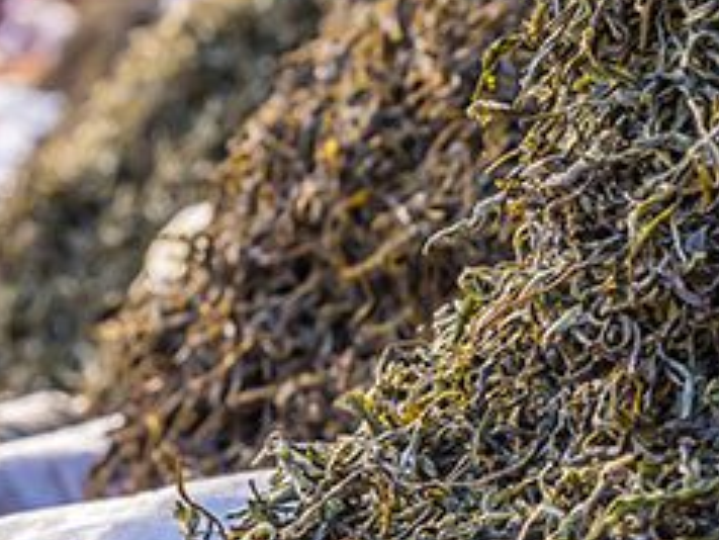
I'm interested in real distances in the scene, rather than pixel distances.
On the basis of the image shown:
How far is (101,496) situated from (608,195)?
39.5 inches

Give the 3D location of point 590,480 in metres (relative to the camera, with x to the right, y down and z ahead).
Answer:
(0.13, 0.12, 1.41)

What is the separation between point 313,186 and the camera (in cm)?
222

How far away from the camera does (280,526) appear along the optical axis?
1585 millimetres

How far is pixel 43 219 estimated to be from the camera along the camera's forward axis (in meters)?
3.48

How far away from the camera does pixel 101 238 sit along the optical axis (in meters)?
3.34

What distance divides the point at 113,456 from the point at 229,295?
0.22m

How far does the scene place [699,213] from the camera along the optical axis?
1429mm

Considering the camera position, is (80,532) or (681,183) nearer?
(681,183)

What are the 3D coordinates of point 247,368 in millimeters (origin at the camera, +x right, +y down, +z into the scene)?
(-101, 89, 2230)

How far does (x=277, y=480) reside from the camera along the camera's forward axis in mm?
1624

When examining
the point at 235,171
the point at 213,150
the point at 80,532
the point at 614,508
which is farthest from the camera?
the point at 213,150

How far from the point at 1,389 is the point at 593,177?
6.14 ft

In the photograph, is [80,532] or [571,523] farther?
[80,532]

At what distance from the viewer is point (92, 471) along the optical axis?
2405 millimetres

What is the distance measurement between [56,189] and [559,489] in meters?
2.16

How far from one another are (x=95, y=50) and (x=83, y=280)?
2.53 metres

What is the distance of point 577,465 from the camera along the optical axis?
143 cm

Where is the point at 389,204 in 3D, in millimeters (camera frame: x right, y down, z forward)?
(26, -57, 2166)

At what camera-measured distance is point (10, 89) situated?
5.78 m

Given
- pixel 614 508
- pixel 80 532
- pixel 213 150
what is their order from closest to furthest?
pixel 614 508
pixel 80 532
pixel 213 150

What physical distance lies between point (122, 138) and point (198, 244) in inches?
44.2

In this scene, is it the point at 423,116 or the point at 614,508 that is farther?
the point at 423,116
